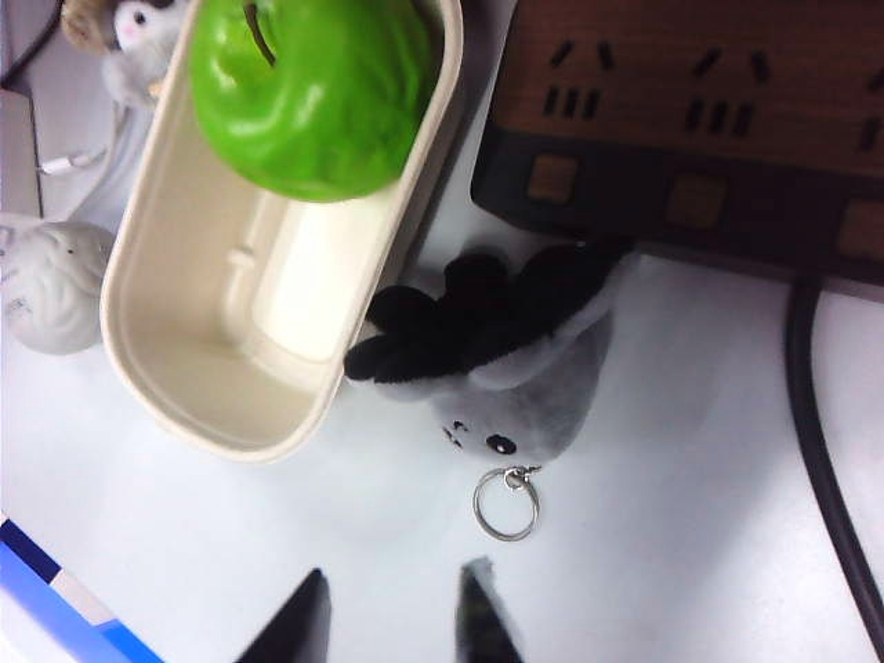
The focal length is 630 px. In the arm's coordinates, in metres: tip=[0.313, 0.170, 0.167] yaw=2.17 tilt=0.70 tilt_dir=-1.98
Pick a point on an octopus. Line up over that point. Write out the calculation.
Octopus: pixel (532, 387)
Spot straight below the gripper: (589, 447)
Offset right in the picture ≈ -0.004 m
Offset up in the picture ≈ 0.023 m
Picture right, in the arm's axes = (cos(yaw), sin(yaw)) = (cos(2.17), sin(2.17)) = (-0.564, 0.826)
Picture up, in the arm's axes = (-sin(yaw), cos(yaw)) = (-0.826, -0.564)
Move = offset right * picture right + offset up * picture up = -0.004 * (-0.564, 0.826) + 0.023 * (-0.826, -0.564) = (-0.017, -0.016) m
Target = tip + move = (0.313, 0.170) + (-0.017, -0.016) = (0.296, 0.154) m
Length of the move = sqrt((-0.017)^2 + (-0.016)^2) = 0.023 m
Already lined up (within 0.02 m)? 0.023 >= 0.02, so no
